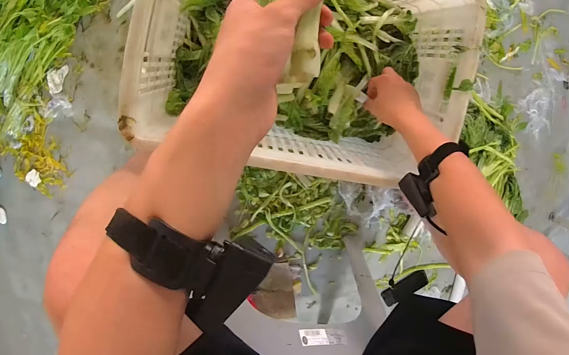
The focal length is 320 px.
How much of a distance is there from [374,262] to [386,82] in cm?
59.4

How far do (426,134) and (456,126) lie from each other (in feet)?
0.250

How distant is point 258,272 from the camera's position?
19.9 centimetres

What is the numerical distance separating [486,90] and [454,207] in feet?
2.127

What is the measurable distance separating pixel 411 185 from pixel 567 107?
1.024m

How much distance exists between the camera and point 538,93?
777 millimetres

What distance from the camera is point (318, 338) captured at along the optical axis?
44.9 centimetres

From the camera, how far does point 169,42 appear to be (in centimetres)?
52.4

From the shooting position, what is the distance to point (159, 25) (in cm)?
43.9

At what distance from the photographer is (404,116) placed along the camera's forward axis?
457 millimetres

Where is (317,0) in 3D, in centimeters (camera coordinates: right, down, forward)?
(2.1, -13.0, 20.6)

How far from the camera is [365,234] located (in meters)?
0.870

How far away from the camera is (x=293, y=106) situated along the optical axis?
0.591m

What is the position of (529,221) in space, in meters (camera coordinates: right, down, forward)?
(0.946, 0.188, 0.955)

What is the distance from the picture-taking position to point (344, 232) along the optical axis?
33.40 inches

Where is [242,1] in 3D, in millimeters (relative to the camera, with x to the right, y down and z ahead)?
(-36, -134, 214)
